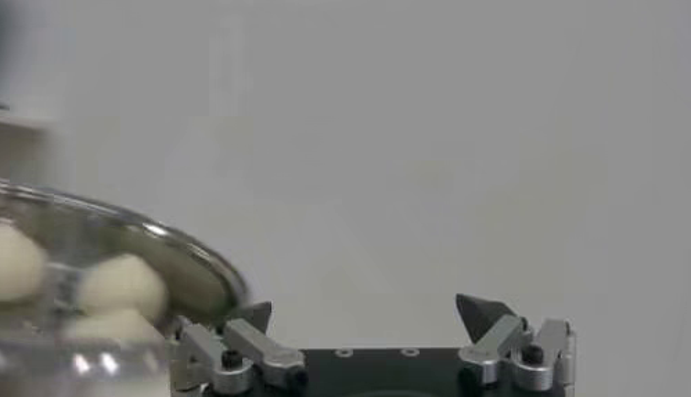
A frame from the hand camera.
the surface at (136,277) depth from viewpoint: 41 cm
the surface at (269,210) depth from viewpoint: 70 cm
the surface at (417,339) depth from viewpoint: 57 cm
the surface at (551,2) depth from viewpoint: 55 cm
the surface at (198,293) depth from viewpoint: 43 cm
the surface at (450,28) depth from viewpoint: 61 cm
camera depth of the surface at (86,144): 86 cm
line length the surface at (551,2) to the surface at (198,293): 53 cm
